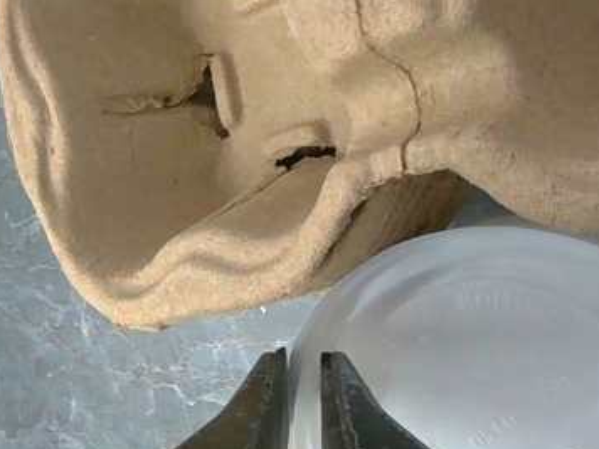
Q1. I'd like to know the distance between the surface at (251,52) and the surface at (133,66).
A1. about 29 millimeters

Q2. Estimate the distance that separates the surface at (581,84) and the surface at (320,140).
A2. about 73 millimeters

Q3. Report the depth value at the surface at (320,140).
A3. about 171 millimeters

